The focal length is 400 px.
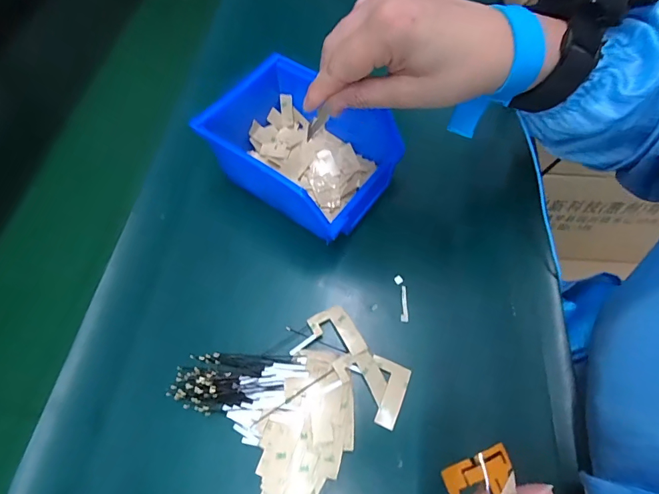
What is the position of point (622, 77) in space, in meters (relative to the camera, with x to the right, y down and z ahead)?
(0.171, -0.099, 0.231)

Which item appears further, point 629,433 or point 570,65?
point 570,65

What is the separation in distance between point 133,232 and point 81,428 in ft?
0.503

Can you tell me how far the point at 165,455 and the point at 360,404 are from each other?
13.7 cm

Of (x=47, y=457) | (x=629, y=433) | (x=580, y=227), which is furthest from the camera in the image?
(x=580, y=227)

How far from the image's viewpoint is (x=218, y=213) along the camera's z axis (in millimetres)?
365

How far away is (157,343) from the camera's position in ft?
0.986

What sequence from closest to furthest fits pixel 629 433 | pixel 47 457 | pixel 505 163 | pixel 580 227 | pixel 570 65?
pixel 629 433, pixel 570 65, pixel 47 457, pixel 505 163, pixel 580 227

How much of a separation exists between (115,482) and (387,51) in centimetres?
30.7

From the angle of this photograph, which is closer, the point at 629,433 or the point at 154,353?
the point at 629,433

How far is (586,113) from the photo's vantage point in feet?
0.806

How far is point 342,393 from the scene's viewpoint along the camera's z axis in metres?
0.266

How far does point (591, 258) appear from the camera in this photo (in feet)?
2.597

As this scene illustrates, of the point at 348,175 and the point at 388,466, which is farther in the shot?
the point at 348,175

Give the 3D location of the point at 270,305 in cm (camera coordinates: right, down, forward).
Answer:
(-4.8, 4.7, 31.8)

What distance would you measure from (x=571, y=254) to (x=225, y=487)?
790mm

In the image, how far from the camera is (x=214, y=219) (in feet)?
1.187

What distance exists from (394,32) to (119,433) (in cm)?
30.1

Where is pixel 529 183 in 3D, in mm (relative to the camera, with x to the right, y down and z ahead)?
(168, -53, 332)

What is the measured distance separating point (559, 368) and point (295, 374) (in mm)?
185

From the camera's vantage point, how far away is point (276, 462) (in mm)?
248

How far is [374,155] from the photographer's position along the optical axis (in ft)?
1.173

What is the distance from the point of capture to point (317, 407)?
26.0 centimetres
